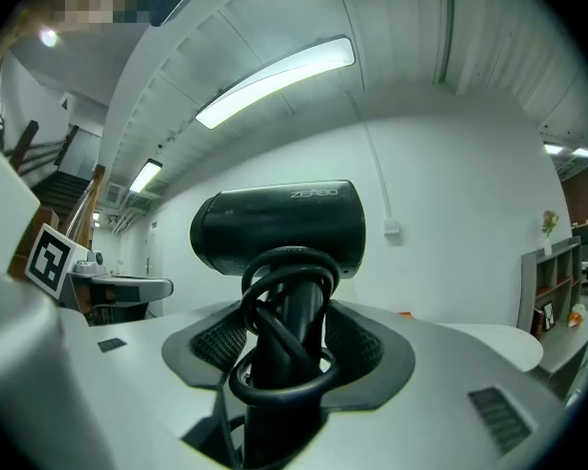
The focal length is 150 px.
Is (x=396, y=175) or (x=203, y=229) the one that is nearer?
(x=203, y=229)

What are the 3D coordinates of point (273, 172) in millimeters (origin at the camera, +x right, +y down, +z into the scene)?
(-187, -565, 1286)

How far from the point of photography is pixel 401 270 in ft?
2.56

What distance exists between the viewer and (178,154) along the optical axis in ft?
5.49

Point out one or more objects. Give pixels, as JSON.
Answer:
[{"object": "black cord", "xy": [292, 346]}]

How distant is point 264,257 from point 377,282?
94.3 cm

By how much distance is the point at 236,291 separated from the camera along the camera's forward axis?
1.28 metres

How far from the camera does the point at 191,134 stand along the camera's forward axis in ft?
4.55

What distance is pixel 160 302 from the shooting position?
2.02 metres

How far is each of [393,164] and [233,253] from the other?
3.778ft

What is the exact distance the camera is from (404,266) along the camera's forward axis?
0.78 m

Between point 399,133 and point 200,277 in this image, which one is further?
point 200,277

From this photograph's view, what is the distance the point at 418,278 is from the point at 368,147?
93.7 centimetres

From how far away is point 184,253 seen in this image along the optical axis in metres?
1.77

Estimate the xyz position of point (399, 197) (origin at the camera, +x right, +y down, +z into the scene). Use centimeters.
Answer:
(66.9, -23.4, 83.1)

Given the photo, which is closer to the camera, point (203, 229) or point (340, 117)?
point (203, 229)

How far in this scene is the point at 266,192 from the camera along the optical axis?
0.351ft

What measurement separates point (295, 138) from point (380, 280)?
1.32 metres
